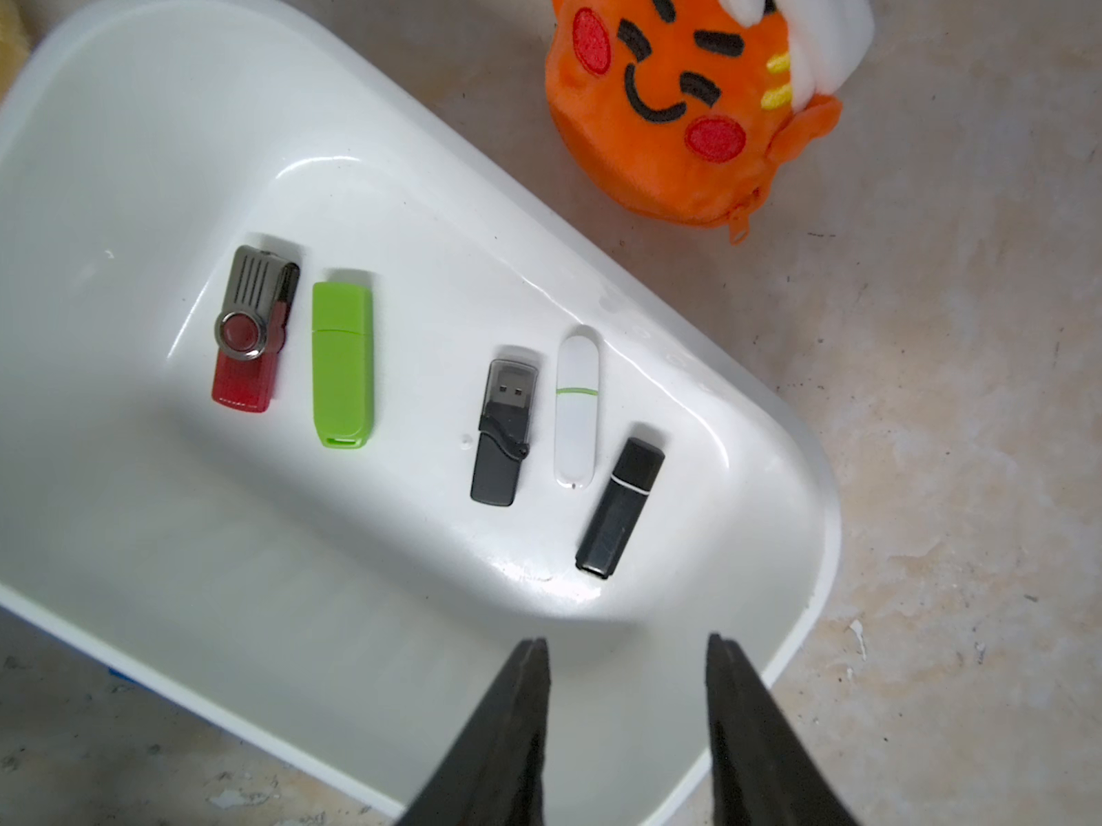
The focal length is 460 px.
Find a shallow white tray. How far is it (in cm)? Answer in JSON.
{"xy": [150, 501], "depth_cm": 16.4}
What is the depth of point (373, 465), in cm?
19.0
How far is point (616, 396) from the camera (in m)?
0.195
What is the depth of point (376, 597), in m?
0.190
